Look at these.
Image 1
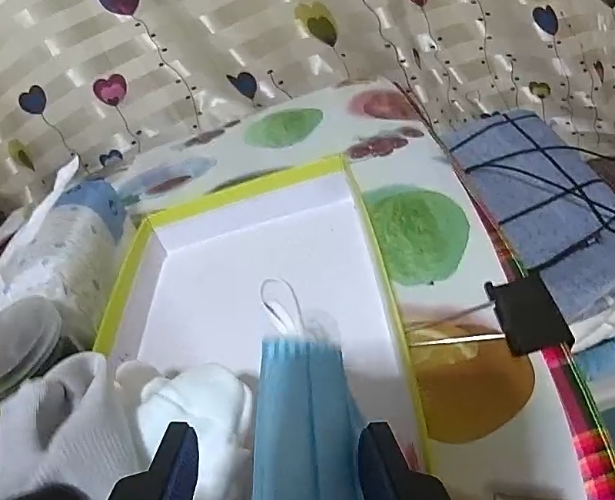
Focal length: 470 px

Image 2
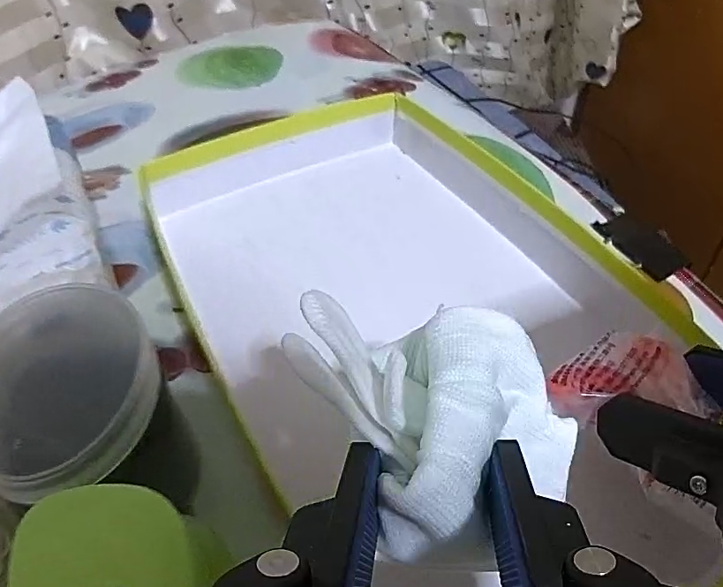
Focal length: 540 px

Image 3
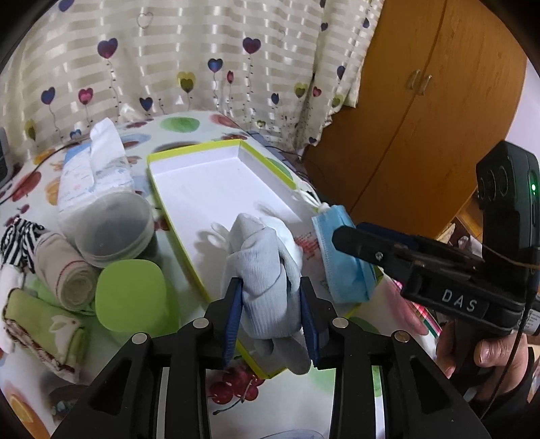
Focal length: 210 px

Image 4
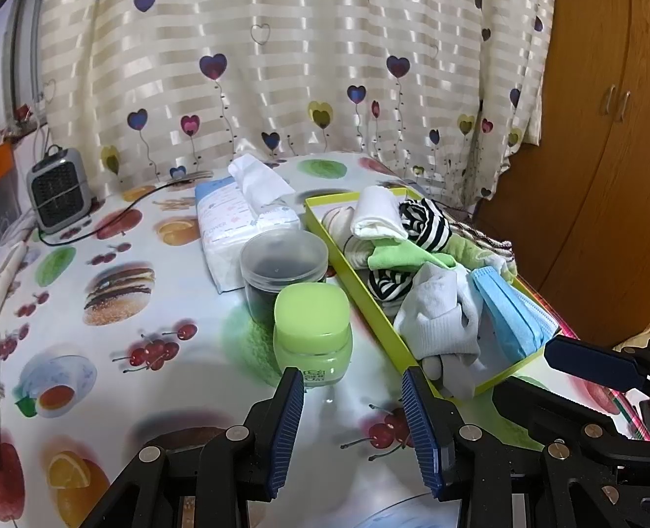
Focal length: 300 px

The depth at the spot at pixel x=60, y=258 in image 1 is 260 mm.
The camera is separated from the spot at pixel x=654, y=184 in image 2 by 912 mm.
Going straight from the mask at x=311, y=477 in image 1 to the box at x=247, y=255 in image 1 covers 211 mm.
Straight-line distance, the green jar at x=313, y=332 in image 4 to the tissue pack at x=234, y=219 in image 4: 136 mm.
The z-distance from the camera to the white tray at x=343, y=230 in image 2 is 262 mm.
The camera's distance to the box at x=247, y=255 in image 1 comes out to 311 mm.
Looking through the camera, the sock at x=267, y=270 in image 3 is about 106 mm away.
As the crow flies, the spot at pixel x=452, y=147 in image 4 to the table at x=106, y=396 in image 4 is 1020 mm.
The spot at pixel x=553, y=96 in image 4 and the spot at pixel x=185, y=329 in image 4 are 1102 mm apart.
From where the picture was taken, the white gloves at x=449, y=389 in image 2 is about 112 mm away.
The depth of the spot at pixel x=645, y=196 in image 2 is 941 mm.
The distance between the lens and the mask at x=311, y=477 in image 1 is 112 mm.
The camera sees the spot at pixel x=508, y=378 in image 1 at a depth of 187 mm.
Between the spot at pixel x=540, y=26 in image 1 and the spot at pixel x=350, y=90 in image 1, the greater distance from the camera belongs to the spot at pixel x=540, y=26 in image 1.
